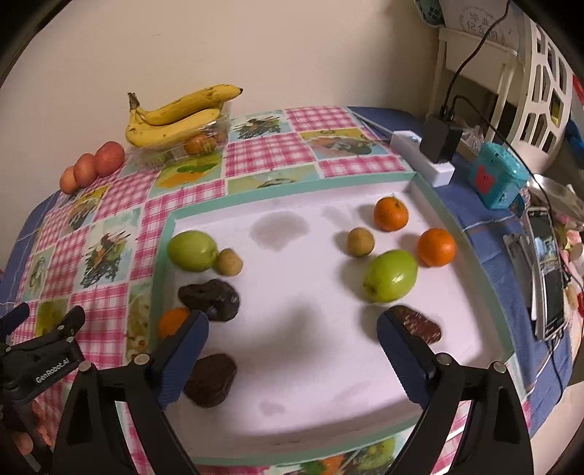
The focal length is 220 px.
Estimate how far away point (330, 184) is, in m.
0.232
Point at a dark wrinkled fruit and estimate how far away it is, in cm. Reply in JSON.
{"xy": [214, 297], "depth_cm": 15.1}
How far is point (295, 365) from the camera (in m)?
0.153
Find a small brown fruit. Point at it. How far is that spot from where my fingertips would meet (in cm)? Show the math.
Where the fingertips would meet: at (292, 312), depth ≈ 12.9 cm
Small brown fruit: at (360, 239), depth ≈ 19.0 cm
Forward = object depth - fingertip depth = 19.0 - 12.9 = 6.1 cm
Right of the fingertips ≈ 5.9 cm
Down from the fingertips ≈ -4.6 cm
Total distance = sqrt(forward^2 + right^2 + down^2) = sqrt(6.1^2 + 5.9^2 + (-4.6)^2) = 9.7 cm
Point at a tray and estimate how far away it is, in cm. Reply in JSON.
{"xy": [317, 390], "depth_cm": 14.1}
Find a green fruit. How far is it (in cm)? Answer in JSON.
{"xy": [191, 249], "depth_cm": 17.8}
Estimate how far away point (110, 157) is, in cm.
32.9
